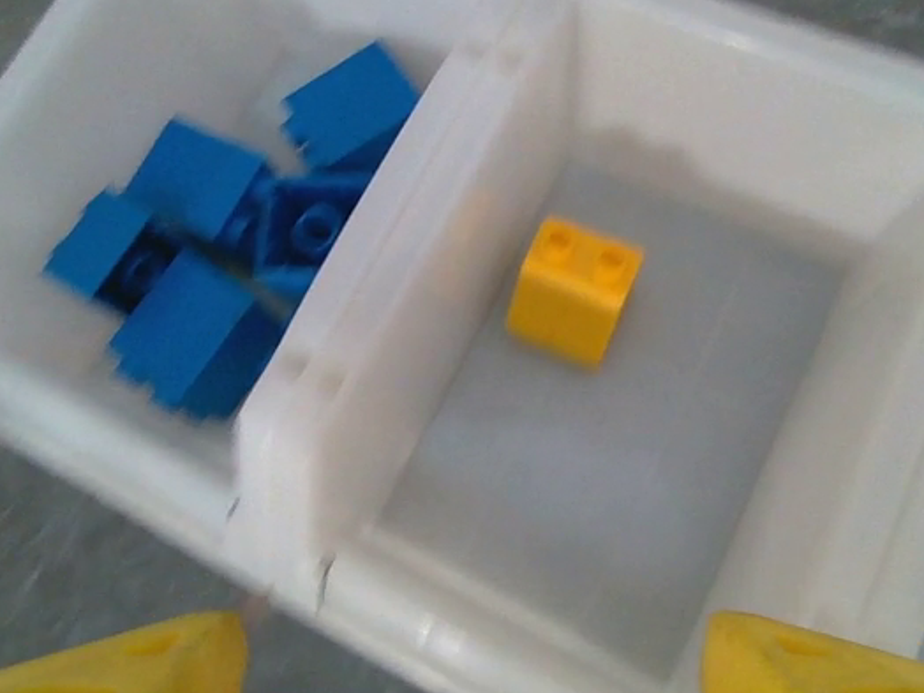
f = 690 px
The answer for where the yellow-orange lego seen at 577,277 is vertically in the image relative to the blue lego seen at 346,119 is down.
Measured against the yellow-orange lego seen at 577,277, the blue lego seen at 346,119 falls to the left in the image.
